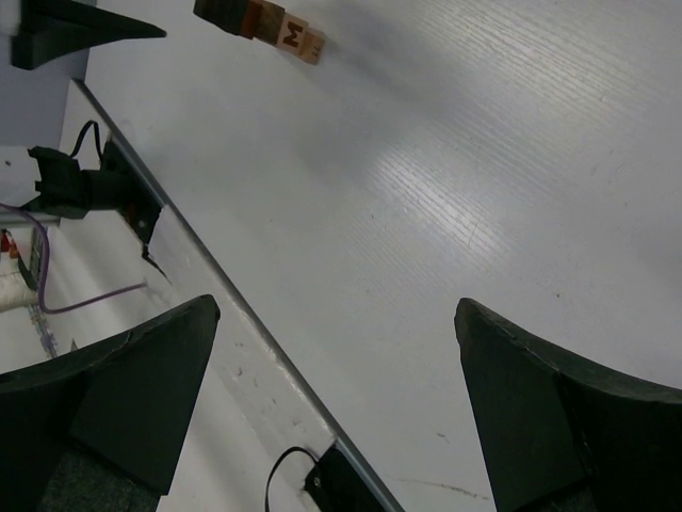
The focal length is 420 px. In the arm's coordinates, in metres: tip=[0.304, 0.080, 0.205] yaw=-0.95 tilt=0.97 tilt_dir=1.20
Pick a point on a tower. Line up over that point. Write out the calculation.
Tower: at (261, 21)
Where the gripper would land: (516, 256)
Gap right in the picture ~ -0.199 m
Gap up in the picture ~ 0.193 m
Picture right, in the arm's axes = (cos(yaw), sin(yaw)) = (cos(-0.95), sin(-0.95)) = (0.582, -0.813)
Picture up, in the arm's axes = (-sin(yaw), cos(yaw)) = (0.813, 0.582)
Move = gap right * picture right + gap up * picture up = -0.199 * (0.582, -0.813) + 0.193 * (0.813, 0.582) = (0.041, 0.274) m
Target = tip + move = (0.304, 0.080) + (0.041, 0.274) = (0.345, 0.354) m
Distance to move = sqrt(0.041**2 + 0.274**2) = 0.277 m
Lined up already (within 0.02 m)? 0.277 >= 0.02, so no
